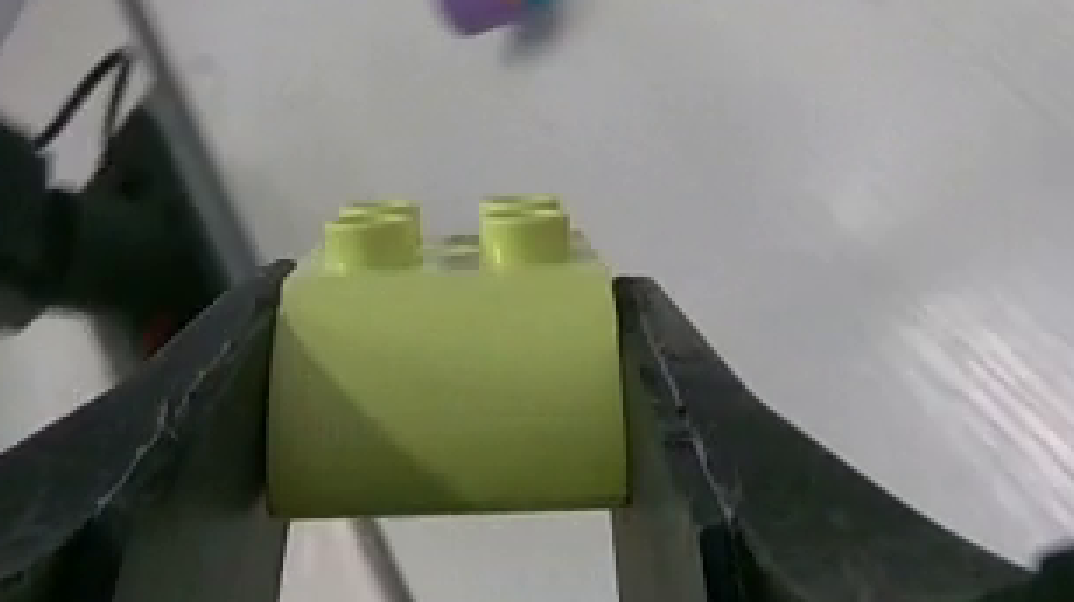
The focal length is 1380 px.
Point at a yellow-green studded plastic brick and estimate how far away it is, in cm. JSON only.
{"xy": [449, 386], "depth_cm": 12.5}
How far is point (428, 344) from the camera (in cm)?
12.6
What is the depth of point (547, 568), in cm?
47.0
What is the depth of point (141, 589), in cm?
8.2
